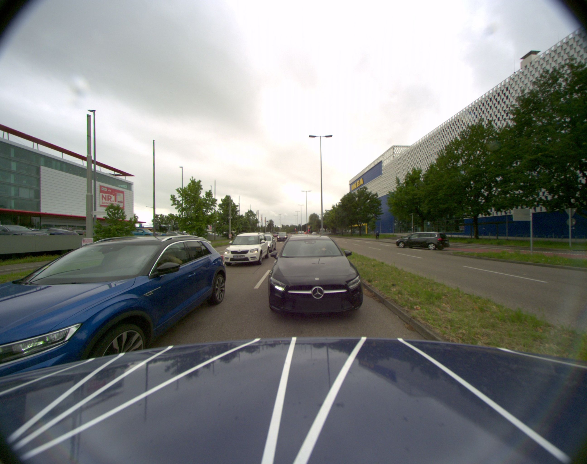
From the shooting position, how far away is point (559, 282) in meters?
6.71

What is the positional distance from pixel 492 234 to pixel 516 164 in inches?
897

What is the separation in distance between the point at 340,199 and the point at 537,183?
47579 mm

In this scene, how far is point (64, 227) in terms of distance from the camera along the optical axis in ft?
186

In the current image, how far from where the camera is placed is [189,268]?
367cm

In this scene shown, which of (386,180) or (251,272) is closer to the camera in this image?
(251,272)

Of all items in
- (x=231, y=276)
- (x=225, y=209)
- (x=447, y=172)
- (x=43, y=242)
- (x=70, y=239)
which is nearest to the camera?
(x=231, y=276)

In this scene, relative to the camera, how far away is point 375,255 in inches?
563

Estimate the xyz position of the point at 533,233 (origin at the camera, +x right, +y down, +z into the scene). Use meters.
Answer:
(38.49, -0.15, 33.26)

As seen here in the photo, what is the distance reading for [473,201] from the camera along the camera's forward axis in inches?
1091

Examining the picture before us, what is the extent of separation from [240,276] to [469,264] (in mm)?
11505

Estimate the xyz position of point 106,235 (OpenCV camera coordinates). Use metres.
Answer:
(-15.86, 0.07, 17.39)

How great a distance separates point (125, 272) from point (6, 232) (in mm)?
19954

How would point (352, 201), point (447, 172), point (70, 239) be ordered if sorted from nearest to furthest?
point (70, 239), point (447, 172), point (352, 201)

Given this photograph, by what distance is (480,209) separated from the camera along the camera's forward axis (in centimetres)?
2724

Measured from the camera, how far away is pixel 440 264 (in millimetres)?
10177

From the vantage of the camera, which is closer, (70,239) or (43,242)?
(43,242)

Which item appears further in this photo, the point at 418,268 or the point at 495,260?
the point at 495,260

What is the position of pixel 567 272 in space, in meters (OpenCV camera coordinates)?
(11.21, 1.56, 8.47)

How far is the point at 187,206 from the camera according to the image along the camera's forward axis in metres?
31.6

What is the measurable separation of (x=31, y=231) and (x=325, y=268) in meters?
26.4

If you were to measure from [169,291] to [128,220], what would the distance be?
20809 mm

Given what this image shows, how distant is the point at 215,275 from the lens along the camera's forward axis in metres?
4.45
